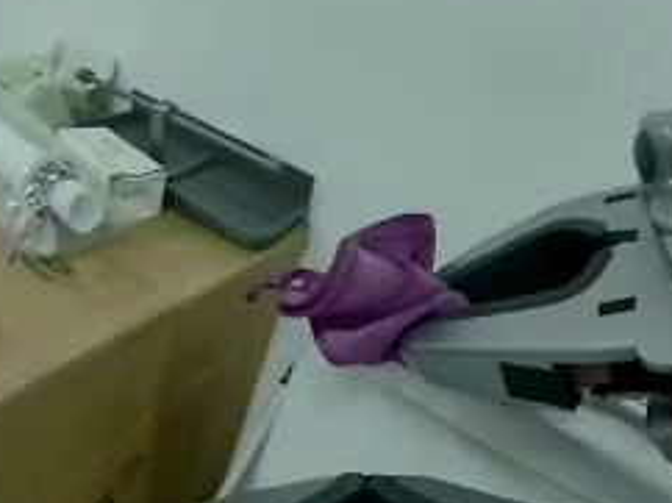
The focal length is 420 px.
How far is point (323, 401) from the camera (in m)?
0.25
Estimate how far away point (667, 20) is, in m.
0.27
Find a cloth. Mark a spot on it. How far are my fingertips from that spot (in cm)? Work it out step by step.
Where the fingertips would meet: pixel (389, 463), depth ≈ 11.0 cm
Cloth: pixel (379, 290), depth ≈ 16.5 cm
Ahead = object depth - fingertip depth = 16.5 - 11.0 = 5.5 cm
Right of the fingertips ≈ -0.1 cm
Down from the fingertips ≈ -4.5 cm
Total distance = √(ahead² + right² + down²) = √(5.5² + (-0.1)² + (-4.5)²) = 7.1 cm
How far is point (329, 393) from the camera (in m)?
0.25
